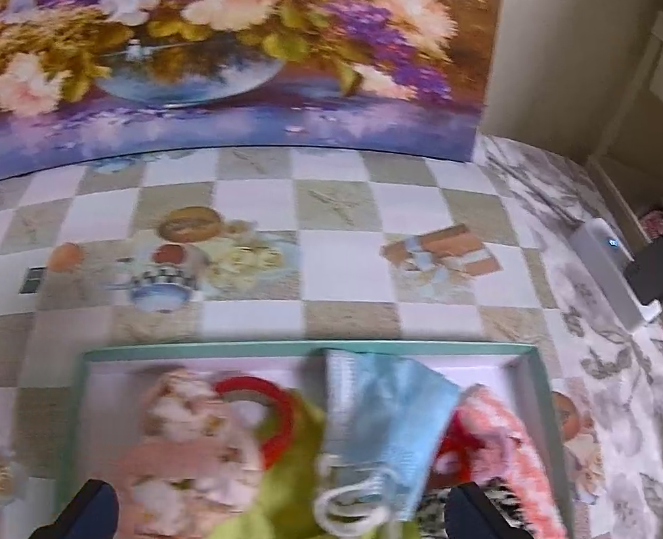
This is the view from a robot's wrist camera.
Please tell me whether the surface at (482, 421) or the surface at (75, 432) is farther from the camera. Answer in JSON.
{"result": "surface at (482, 421)"}
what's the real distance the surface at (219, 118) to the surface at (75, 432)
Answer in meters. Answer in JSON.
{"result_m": 0.290}
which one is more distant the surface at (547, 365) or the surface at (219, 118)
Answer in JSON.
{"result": "surface at (219, 118)"}
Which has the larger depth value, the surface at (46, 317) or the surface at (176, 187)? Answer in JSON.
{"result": "surface at (176, 187)"}
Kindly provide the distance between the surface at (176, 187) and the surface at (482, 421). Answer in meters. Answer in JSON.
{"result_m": 0.296}
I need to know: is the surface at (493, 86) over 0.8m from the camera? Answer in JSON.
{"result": false}
